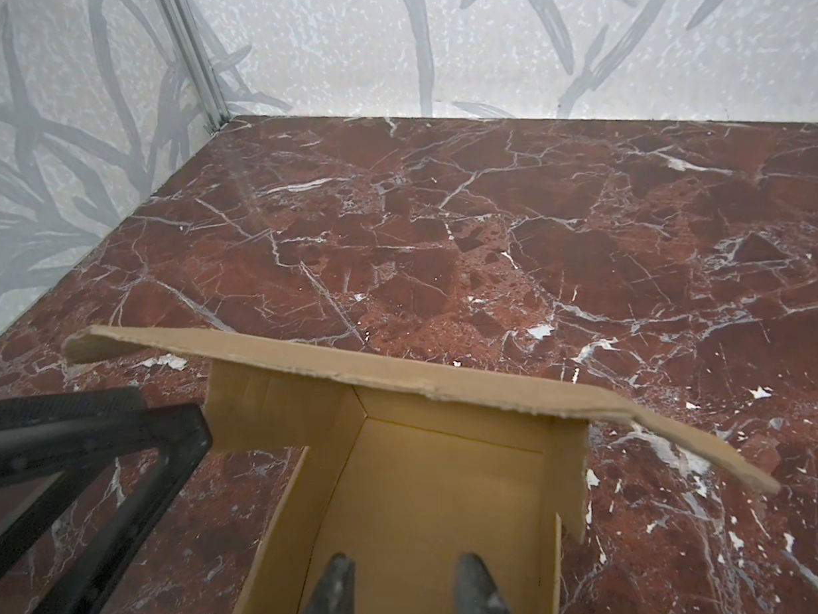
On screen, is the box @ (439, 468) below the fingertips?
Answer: No.
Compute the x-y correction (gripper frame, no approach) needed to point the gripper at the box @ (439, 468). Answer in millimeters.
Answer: Right by 31 millimeters and down by 143 millimeters.
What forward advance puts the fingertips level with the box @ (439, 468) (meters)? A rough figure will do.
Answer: About 0.18 meters.
